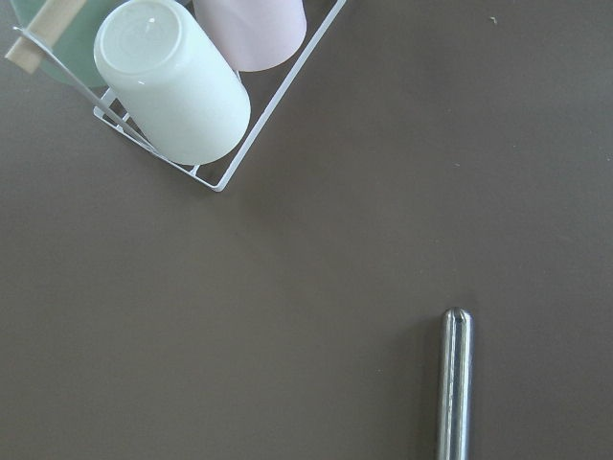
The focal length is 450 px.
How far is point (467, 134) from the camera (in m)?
0.381
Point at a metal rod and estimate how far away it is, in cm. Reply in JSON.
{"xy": [456, 333], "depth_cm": 34.0}
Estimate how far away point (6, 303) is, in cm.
37.7
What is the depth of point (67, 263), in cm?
38.0
